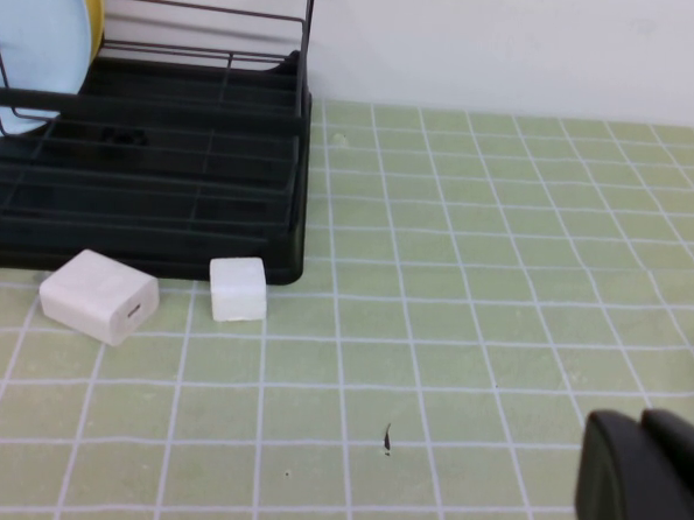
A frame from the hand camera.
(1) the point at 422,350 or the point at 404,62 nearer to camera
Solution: The point at 422,350
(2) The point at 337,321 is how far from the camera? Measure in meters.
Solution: About 0.459 m
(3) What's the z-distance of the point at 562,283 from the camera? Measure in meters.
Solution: About 0.516 m
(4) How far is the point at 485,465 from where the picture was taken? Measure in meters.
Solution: About 0.398 m
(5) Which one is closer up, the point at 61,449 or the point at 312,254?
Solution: The point at 61,449
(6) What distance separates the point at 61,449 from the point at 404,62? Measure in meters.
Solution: About 0.470 m
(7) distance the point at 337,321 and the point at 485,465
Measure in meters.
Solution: About 0.129 m
